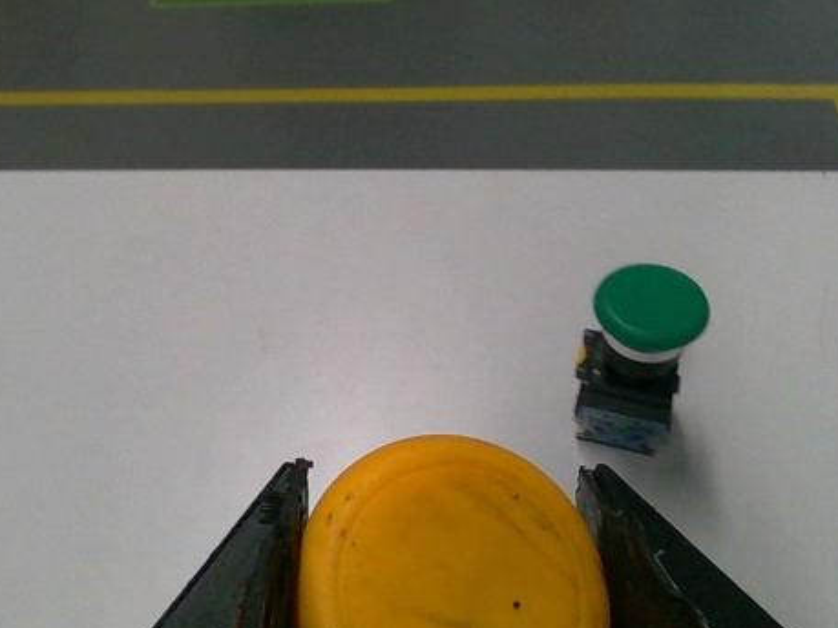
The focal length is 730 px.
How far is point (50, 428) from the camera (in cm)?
32.8
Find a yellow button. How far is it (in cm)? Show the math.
Position in the image: (451, 594)
Edge pixels: (298, 595), (607, 595)
Apparent size = 607 - 298 = 309 px
Physical size ~ 3.5 cm
Depth = focal length * physical size / apparent size = 730 * 3.5 / 309 = 8.3 cm
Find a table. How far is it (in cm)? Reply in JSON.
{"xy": [55, 334], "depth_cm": 36.7}
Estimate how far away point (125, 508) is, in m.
0.298
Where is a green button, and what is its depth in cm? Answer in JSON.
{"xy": [641, 358], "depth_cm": 24.8}
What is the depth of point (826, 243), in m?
0.351
